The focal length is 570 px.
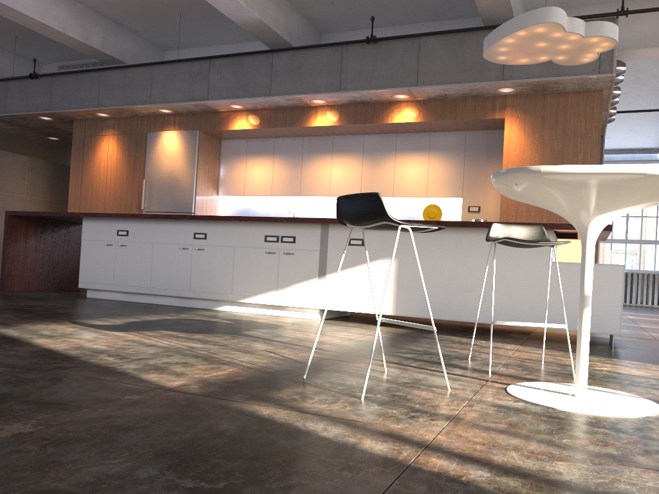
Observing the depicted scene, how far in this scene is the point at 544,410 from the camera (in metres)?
2.21

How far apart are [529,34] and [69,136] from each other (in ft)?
29.7

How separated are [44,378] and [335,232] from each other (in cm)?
336

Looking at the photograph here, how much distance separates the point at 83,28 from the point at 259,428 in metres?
8.09

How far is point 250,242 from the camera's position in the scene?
18.7 feet

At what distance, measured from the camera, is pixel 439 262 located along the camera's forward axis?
499 cm

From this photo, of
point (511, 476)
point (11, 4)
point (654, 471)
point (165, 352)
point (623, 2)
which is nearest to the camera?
point (511, 476)

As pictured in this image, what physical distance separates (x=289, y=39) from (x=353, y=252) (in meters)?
3.77

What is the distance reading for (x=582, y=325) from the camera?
2473 mm

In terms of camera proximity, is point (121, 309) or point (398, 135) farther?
point (398, 135)

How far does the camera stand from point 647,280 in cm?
1430

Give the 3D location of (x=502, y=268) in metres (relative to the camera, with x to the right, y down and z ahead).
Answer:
(1.25, 0.08, 4.79)

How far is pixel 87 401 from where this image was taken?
196 centimetres

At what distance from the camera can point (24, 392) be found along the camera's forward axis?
203cm

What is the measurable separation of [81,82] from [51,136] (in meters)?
2.34

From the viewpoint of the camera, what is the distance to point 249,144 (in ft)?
29.1

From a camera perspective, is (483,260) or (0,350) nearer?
(0,350)

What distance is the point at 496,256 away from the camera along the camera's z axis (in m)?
4.81

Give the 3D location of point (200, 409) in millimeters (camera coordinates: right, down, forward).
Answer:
(-519, 509, 1932)

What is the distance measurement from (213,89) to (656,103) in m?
8.26

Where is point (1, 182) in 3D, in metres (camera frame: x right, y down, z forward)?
(-5.90, -1.28, 9.55)

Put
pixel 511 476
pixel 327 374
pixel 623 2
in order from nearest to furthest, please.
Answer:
pixel 511 476 → pixel 327 374 → pixel 623 2

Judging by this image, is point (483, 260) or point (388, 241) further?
point (388, 241)
